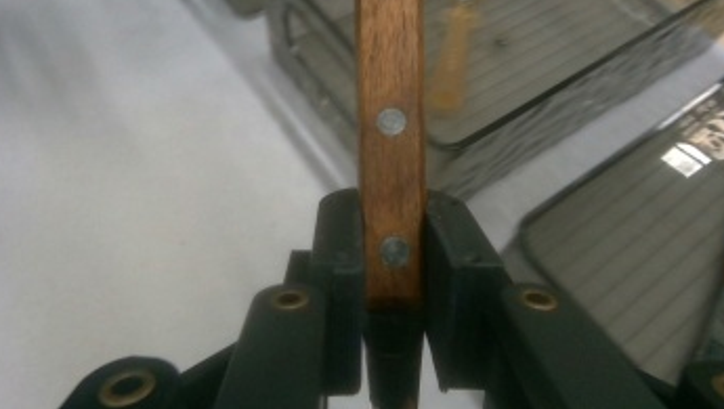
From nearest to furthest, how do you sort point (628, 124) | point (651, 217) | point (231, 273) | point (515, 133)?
point (515, 133) < point (231, 273) < point (651, 217) < point (628, 124)

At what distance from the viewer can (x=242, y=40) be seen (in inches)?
11.30

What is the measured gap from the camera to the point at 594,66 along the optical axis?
7.44 inches

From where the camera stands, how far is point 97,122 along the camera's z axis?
25.3cm

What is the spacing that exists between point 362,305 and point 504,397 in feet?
0.08

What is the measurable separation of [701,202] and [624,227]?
51 mm

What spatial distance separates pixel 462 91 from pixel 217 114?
144 millimetres

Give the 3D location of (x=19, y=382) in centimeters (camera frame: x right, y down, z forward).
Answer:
(-14.7, 7.7, 19.1)

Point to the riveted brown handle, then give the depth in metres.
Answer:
[391,133], 0.087 metres

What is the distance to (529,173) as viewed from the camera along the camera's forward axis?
0.25 metres

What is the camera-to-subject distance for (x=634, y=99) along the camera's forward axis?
0.28m

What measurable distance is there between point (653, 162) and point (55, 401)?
1.050ft

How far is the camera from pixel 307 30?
221 millimetres

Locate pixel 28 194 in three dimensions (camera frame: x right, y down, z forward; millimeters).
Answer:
(-174, -5, 231)

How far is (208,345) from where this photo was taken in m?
0.20

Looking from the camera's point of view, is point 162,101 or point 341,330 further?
point 162,101

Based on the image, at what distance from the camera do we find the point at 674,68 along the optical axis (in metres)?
0.29

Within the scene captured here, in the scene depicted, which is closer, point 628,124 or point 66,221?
point 66,221
